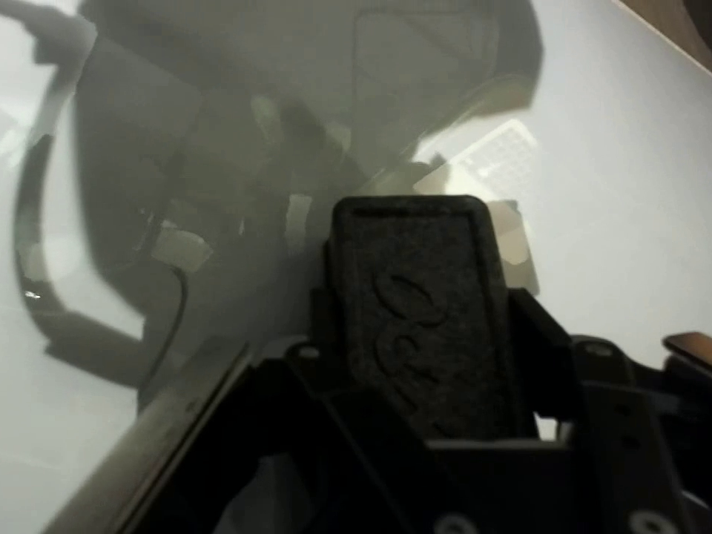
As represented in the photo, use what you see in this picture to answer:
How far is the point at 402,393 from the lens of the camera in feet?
0.436

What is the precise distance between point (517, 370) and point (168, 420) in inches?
3.76

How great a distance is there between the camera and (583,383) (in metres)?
0.108

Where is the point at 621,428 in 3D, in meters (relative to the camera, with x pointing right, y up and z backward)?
(0.044, -0.027, -0.094)

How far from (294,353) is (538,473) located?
56 mm

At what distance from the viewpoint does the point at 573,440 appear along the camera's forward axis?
0.328 feet

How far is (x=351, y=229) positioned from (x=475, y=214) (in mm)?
39

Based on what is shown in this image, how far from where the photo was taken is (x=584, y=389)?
0.342 feet

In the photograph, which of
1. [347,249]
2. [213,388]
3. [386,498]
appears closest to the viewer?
[386,498]

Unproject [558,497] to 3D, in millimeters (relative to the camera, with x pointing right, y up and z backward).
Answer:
(31, -36, -86)

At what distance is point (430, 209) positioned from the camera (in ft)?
0.548

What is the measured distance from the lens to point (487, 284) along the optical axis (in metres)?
0.154

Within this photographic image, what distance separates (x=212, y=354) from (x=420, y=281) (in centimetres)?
6.3

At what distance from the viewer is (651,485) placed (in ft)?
0.257

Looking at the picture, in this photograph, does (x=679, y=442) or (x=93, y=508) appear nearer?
(x=93, y=508)

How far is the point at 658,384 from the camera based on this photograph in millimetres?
123
